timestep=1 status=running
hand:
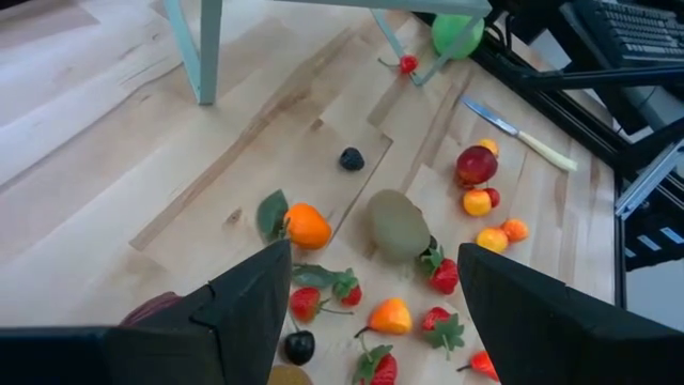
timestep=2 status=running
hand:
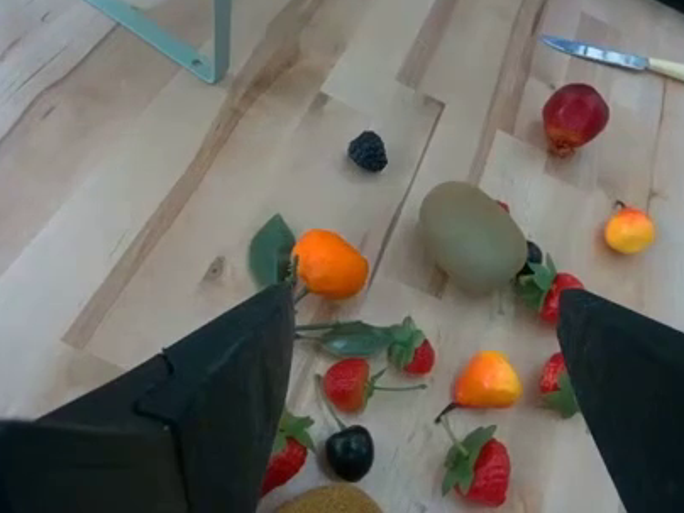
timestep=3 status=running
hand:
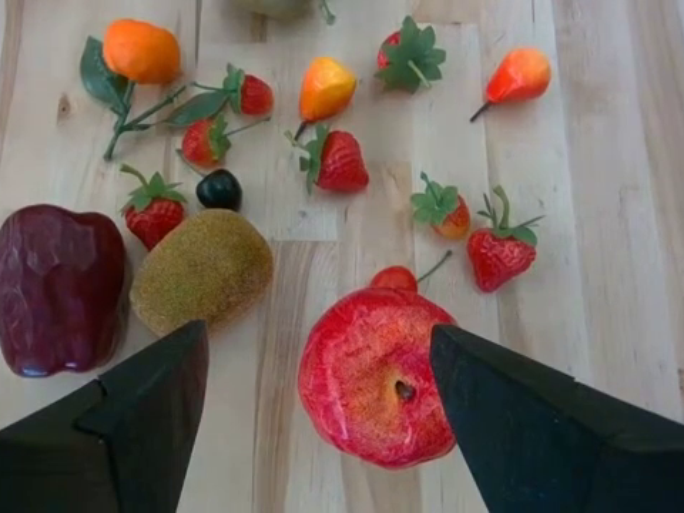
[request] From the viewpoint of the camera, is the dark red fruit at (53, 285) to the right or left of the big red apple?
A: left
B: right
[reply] A
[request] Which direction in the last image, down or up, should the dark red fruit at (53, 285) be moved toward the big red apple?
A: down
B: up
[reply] A
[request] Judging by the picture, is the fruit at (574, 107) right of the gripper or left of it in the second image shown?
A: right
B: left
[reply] A
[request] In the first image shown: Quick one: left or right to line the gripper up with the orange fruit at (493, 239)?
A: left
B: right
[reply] B
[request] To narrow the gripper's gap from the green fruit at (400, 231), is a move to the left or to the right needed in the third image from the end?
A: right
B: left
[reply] A
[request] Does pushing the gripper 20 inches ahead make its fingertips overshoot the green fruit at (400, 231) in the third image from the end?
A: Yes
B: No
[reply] A
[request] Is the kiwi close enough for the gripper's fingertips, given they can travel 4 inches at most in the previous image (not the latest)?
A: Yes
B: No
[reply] B
